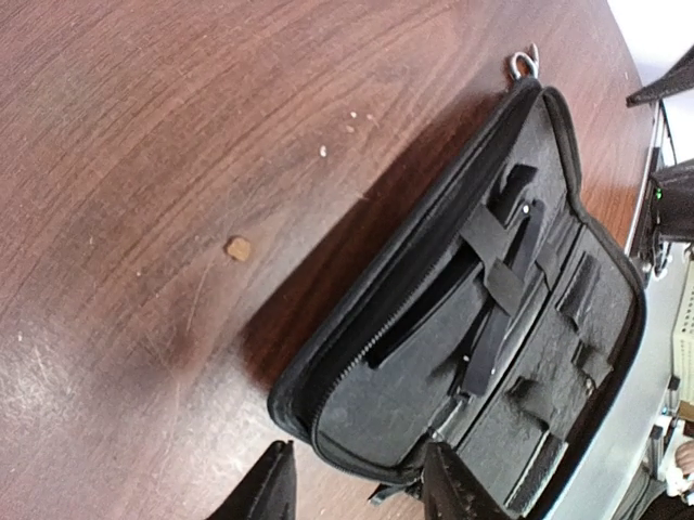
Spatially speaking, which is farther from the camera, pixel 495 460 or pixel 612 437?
pixel 612 437

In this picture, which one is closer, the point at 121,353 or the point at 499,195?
the point at 121,353

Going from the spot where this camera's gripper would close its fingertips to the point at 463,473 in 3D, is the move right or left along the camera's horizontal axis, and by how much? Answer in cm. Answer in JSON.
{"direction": "right", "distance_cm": 2.3}

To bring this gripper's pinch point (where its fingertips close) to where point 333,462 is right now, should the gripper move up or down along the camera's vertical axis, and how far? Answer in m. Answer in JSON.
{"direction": "down", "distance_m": 0.019}

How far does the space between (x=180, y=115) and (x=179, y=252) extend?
0.047 m

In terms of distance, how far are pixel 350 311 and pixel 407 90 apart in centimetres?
10.4

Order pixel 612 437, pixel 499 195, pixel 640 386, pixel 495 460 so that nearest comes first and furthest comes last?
pixel 499 195, pixel 495 460, pixel 612 437, pixel 640 386

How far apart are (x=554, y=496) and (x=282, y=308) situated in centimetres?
20.8

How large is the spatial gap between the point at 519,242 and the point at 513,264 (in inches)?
0.53

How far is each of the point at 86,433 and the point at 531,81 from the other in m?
0.259

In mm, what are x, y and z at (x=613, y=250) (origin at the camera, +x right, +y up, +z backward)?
(194, 15, -229)

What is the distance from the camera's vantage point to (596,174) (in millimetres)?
258

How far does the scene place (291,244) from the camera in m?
0.133

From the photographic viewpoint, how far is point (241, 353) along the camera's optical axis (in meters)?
0.127

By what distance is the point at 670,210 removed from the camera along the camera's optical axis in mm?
312

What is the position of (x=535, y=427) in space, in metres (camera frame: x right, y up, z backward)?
(0.111, -0.097, -0.193)

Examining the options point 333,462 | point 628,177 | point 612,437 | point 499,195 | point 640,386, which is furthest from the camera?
point 640,386

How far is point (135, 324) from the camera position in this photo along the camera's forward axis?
107mm

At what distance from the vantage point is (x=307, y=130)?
131mm

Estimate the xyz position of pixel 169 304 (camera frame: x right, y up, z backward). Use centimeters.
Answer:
(-6.3, -1.2, -11.2)

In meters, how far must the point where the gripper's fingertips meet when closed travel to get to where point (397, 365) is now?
0.054

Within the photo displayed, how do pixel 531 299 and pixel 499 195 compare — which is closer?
pixel 499 195

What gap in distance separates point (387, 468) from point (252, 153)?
0.481ft

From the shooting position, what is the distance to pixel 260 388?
5.16 inches

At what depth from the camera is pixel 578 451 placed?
0.634 ft

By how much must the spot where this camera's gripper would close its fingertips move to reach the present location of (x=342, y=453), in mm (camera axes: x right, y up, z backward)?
(-7, -19, -39)

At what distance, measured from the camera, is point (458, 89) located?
16.8 centimetres
